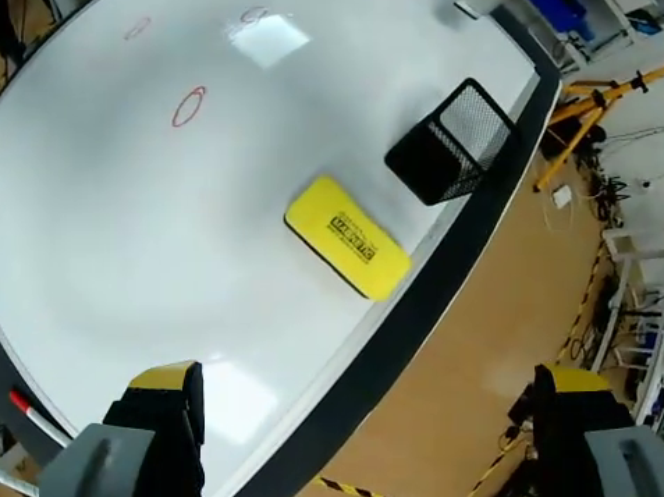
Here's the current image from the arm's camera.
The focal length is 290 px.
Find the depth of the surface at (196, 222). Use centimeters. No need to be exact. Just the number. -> 23
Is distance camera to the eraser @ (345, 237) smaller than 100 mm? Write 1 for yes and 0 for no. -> 0
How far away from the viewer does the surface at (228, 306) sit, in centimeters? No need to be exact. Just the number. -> 24
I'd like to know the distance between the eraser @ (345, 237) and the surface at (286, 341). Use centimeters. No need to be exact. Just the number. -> 10
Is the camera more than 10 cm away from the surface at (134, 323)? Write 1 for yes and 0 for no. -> 1
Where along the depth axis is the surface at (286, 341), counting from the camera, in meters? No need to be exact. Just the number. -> 0.24
